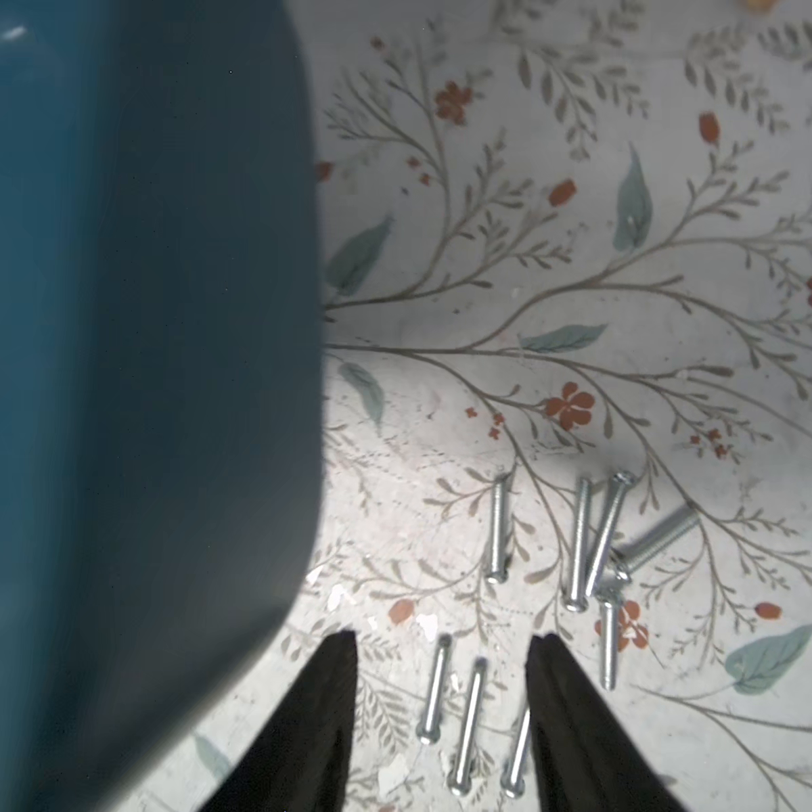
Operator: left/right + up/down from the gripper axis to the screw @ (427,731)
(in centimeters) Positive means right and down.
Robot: (-0.9, 9.2)
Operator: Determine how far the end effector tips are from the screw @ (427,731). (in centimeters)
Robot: 9.9
